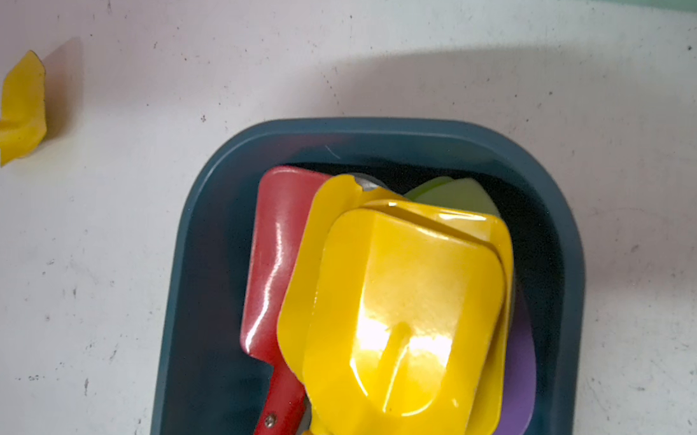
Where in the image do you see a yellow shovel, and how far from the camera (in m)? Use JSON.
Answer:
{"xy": [403, 324], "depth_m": 0.153}

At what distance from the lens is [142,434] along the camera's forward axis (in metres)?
0.294

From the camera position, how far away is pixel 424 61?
0.728ft

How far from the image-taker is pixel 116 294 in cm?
31.9

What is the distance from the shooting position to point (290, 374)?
201mm

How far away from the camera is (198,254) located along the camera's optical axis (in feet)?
0.677

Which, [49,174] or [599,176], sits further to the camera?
[49,174]

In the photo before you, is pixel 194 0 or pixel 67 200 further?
pixel 67 200

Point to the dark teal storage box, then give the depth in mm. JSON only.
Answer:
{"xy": [198, 324], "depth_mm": 210}

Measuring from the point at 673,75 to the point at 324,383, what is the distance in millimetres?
187

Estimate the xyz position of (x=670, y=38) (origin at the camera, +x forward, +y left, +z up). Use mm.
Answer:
(167, -137, 71)

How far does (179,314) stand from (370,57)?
0.504 feet

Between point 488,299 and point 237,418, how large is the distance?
158 mm

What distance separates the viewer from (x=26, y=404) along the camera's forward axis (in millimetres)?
356

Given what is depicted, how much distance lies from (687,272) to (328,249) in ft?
0.476

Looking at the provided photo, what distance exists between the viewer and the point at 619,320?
164 millimetres

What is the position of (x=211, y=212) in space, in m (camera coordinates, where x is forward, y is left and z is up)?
(0.205, 0.060, 0.001)

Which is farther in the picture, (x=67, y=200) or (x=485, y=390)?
(x=67, y=200)

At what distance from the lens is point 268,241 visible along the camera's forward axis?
0.203 metres
